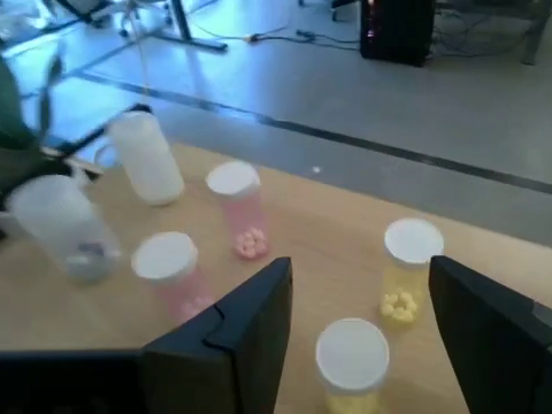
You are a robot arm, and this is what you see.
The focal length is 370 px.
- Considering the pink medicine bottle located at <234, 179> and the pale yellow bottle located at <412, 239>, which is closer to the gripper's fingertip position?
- the pale yellow bottle
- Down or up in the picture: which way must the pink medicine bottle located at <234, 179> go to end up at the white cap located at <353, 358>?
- down
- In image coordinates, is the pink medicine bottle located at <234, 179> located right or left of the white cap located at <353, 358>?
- left
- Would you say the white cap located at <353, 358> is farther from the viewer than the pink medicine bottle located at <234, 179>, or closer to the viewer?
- closer
